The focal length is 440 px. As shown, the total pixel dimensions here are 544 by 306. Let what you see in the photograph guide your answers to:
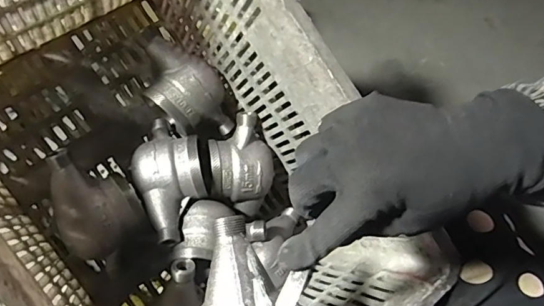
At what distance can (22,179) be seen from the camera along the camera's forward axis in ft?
1.744

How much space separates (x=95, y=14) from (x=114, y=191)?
23.5cm

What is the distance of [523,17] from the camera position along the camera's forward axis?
109.7 cm

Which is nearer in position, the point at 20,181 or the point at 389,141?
the point at 389,141

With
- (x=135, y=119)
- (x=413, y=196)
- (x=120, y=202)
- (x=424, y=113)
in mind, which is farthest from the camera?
(x=135, y=119)

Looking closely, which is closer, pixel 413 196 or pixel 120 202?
pixel 413 196

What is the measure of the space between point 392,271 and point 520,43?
891 mm

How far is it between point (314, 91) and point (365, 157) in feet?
0.647

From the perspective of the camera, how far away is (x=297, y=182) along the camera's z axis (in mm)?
273

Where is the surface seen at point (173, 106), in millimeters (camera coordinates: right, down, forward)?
(-117, -54, 525)

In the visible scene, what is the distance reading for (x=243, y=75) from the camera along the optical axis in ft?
1.738

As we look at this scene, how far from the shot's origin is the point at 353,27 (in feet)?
3.579

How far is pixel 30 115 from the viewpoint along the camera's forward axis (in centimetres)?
74.3

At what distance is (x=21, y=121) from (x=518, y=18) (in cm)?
113.1

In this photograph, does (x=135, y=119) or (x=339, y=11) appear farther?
(x=339, y=11)

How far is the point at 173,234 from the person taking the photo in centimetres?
50.1

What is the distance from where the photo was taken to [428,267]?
0.427 metres

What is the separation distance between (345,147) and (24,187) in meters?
0.437

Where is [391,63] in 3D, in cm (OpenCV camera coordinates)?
(28.3, -21.1, 103.6)

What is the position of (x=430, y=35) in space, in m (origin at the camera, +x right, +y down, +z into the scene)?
(0.387, -0.287, 1.069)

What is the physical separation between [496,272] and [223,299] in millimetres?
267

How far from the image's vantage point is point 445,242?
41.2 cm

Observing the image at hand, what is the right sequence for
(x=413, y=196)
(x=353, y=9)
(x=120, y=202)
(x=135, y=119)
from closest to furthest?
(x=413, y=196)
(x=120, y=202)
(x=135, y=119)
(x=353, y=9)
